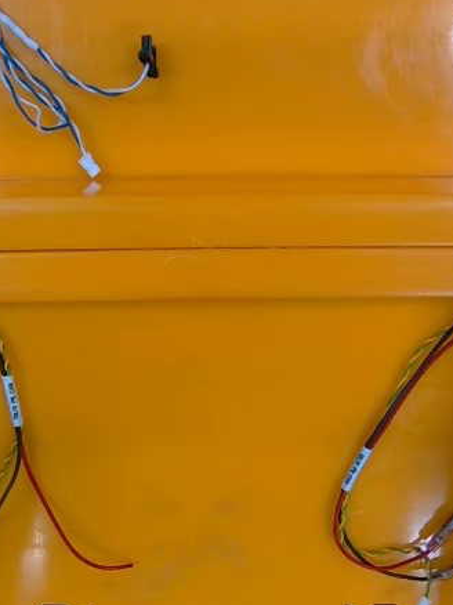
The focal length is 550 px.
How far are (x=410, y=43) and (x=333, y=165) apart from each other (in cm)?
5.0

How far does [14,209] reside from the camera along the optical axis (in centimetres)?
16.1

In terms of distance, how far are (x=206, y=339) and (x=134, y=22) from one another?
0.124 metres

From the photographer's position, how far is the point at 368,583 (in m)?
0.267

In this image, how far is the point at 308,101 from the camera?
21.6cm

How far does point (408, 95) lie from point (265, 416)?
0.143m

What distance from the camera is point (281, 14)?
20.9 cm

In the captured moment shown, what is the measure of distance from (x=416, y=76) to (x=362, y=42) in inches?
0.95

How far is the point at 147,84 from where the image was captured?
0.213 metres

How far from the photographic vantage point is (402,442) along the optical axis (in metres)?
0.250

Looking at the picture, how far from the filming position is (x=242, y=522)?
25.7 centimetres

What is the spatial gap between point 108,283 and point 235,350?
0.086 m

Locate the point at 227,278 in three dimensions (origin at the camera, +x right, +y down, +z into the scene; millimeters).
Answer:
(0, -7, 166)

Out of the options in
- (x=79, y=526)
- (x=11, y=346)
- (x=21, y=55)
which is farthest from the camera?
(x=79, y=526)

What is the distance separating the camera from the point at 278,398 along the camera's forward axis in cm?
24.3

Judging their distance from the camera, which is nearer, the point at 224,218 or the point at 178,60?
the point at 224,218

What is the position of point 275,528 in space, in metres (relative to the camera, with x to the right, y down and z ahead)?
(0.024, 0.111, 0.258)

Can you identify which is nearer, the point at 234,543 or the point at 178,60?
the point at 178,60

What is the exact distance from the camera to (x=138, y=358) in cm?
23.8

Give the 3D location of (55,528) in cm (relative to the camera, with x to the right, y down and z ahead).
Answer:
(-8.4, 11.0, 25.5)

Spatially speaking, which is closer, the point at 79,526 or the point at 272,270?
the point at 272,270

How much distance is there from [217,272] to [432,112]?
0.116m

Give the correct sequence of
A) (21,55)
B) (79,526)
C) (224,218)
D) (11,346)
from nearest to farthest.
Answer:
1. (224,218)
2. (21,55)
3. (11,346)
4. (79,526)
